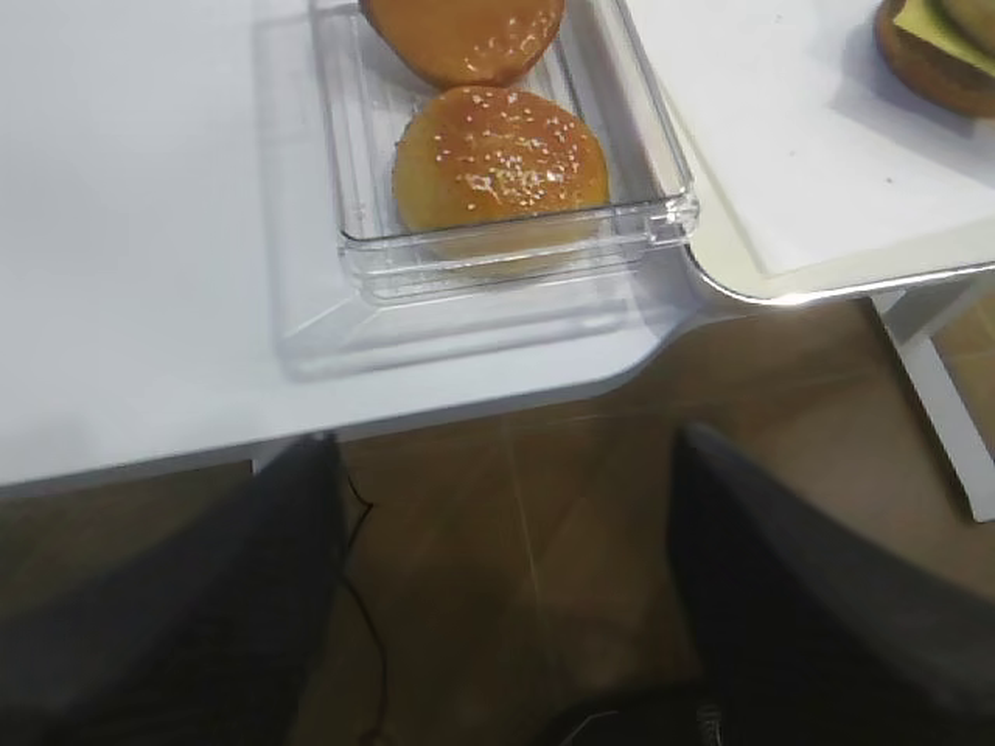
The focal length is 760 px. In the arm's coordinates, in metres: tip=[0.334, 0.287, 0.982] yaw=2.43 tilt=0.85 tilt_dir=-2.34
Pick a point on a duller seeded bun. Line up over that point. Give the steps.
Duller seeded bun: pixel (457, 42)
Spot straight below the gripper: (444, 703)
Gap right in the picture ≈ -0.009 m
Gap up in the picture ≈ 0.249 m
Picture right, in the arm's axes = (cos(yaw), sin(yaw)) = (cos(2.43), sin(2.43)) = (-0.757, 0.653)
Picture up, in the arm's axes = (-sin(yaw), cos(yaw)) = (-0.653, -0.757)
Move = gap right · picture right + gap up · picture up = -0.009 · (-0.757, 0.653) + 0.249 · (-0.653, -0.757) = (-0.156, -0.194) m
Target = tip + move = (0.334, 0.287) + (-0.156, -0.194) = (0.178, 0.093) m
Length of the move = √((-0.156)² + (-0.194)²) = 0.249 m
Lined up before moving (within 0.02 m)? 0.249 ≥ 0.02, so no
